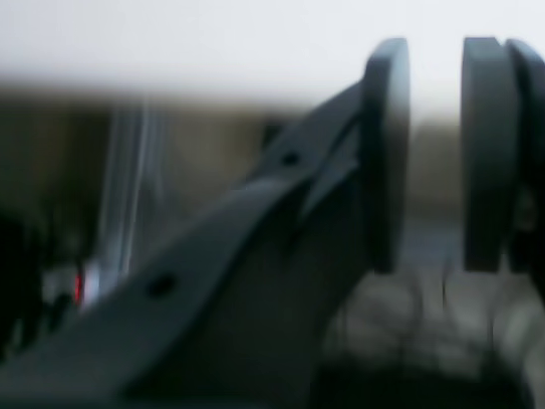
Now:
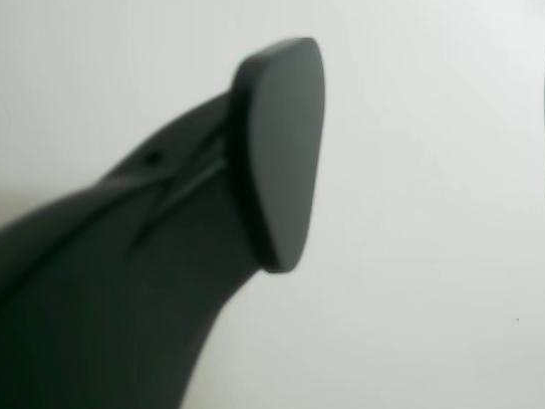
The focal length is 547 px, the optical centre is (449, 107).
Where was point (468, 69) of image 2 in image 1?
out of view
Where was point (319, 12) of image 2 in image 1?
out of view
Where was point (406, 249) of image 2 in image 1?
out of view
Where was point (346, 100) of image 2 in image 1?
out of view
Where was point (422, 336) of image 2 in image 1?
out of view
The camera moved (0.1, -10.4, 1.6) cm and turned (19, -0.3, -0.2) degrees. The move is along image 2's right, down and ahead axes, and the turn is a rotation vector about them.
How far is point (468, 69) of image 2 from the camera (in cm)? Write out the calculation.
In image 1: out of view, so can't triangulate
Depth ~ 25.6 cm
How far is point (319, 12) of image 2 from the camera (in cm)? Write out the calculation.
In image 1: out of view, so can't triangulate
Depth ~ 27.9 cm
